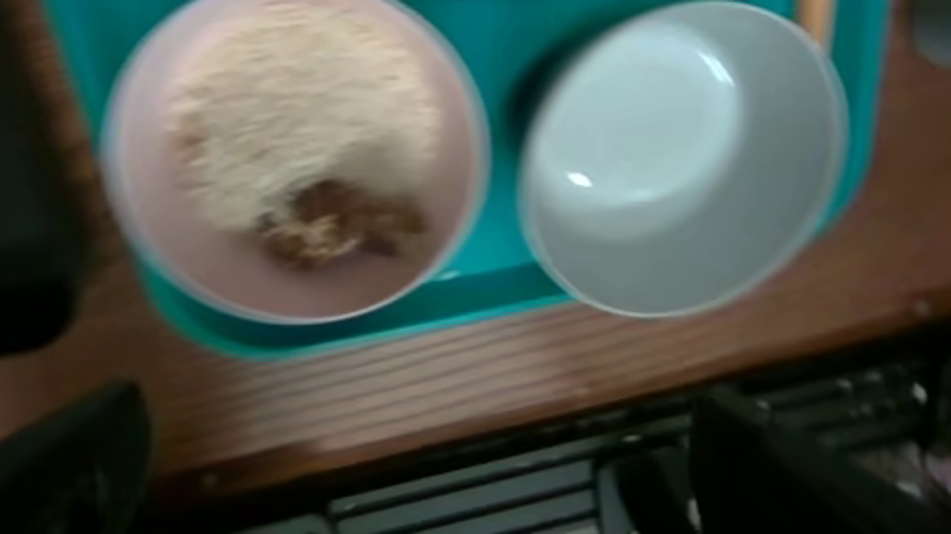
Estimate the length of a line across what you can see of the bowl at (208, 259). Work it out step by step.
Actual size ≈ 12.4 cm
Edges: (103, 150), (487, 150)
Apparent size = 487 - 103 = 384 px
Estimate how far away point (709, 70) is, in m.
0.269
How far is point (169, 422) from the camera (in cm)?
30.6
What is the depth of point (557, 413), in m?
0.335
